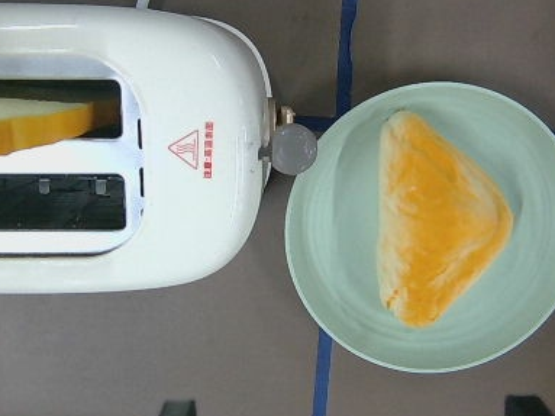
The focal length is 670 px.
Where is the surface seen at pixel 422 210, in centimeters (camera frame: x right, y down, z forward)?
(8.9, 0.2, 41.3)

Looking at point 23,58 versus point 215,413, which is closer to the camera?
point 23,58

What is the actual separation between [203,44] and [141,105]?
38 mm

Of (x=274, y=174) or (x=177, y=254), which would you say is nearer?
(x=177, y=254)

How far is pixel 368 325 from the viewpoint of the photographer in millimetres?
472

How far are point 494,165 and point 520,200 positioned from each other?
0.100ft

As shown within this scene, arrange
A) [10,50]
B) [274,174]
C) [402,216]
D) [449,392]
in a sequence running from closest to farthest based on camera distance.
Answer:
[10,50], [402,216], [274,174], [449,392]

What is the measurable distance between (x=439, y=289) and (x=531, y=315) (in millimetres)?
76

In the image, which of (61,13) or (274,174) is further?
(274,174)

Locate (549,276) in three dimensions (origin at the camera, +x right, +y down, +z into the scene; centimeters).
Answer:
(18.5, 4.6, 45.4)

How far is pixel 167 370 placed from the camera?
0.492 meters

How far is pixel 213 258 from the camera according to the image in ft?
1.025

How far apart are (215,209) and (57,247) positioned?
7.5 centimetres

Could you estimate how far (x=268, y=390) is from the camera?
0.494 meters

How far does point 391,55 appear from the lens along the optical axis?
0.439 metres

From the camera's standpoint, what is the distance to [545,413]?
0.445ft

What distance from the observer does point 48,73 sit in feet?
0.964

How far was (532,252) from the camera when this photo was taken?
0.456m

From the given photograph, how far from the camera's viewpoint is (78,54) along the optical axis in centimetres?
28.9

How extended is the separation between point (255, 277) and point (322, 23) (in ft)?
0.587

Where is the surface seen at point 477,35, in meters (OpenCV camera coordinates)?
(0.131, -0.113, 0.435)

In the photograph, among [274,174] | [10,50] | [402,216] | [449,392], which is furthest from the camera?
[449,392]

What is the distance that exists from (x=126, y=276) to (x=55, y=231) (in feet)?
0.126
